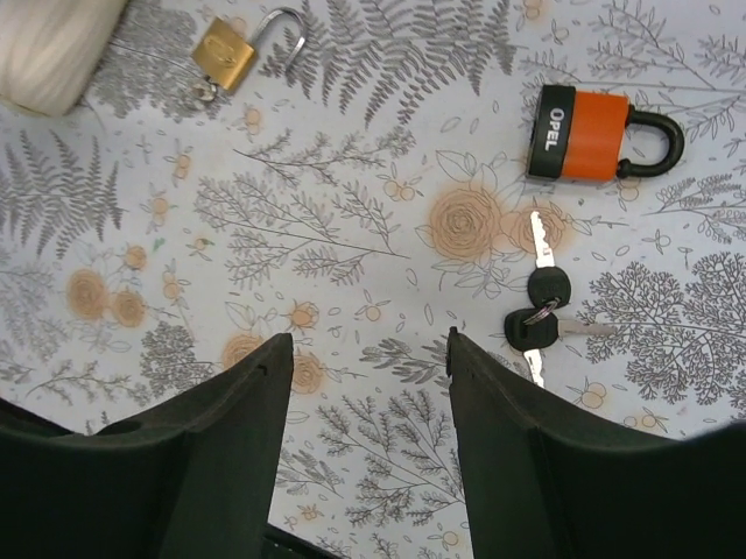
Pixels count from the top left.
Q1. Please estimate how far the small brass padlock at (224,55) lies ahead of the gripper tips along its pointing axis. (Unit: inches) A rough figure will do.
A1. 8

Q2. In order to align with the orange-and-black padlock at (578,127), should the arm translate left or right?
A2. right

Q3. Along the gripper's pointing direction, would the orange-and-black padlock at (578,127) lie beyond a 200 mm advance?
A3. no

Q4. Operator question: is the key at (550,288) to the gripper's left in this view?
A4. no

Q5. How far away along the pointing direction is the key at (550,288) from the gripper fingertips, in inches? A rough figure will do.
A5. 3

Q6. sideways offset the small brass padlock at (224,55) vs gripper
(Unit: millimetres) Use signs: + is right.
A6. -94

